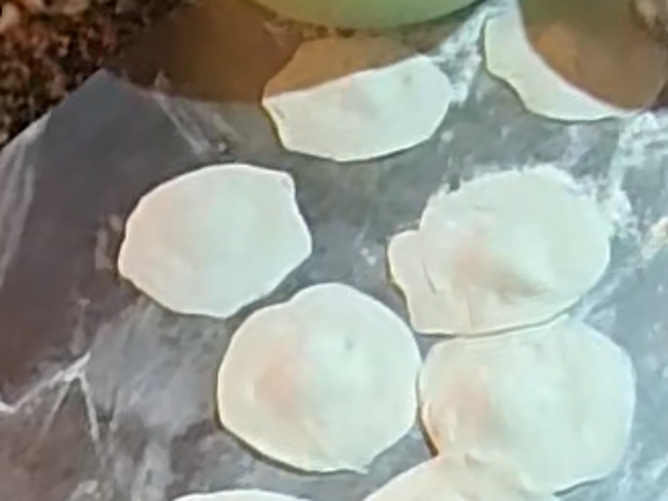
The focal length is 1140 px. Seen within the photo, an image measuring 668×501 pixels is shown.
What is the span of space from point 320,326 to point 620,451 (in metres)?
0.15

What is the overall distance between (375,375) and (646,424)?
128 millimetres

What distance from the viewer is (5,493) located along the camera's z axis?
0.54 meters

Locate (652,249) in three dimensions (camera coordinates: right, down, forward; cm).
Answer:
(16.5, 0.0, 58.1)

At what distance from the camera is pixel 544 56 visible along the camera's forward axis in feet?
2.19

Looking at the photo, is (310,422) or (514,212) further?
(514,212)

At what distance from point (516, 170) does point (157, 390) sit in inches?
8.84

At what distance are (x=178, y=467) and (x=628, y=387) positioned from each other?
0.702 ft

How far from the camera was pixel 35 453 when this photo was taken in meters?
0.55

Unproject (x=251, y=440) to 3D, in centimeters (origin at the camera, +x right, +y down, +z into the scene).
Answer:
(-3.8, 8.8, 53.8)

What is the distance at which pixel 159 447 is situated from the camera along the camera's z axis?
54.5 cm

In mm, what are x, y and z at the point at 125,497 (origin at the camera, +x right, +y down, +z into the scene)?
(-94, 112, 530)

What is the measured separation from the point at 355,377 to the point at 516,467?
3.41 inches

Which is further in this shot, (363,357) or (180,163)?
(180,163)

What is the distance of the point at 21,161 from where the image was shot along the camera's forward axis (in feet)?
2.19

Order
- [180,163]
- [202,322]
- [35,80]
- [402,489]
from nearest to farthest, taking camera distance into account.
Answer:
[402,489] < [202,322] < [180,163] < [35,80]

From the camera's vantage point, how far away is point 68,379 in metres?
0.57

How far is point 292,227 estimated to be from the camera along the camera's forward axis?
0.61 m

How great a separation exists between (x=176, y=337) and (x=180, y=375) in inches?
0.91

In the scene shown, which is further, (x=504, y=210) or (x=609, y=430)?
(x=504, y=210)

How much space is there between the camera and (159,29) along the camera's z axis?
2.442ft

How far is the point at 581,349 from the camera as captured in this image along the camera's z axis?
21.61 inches

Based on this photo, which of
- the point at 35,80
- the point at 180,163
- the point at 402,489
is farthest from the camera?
the point at 35,80
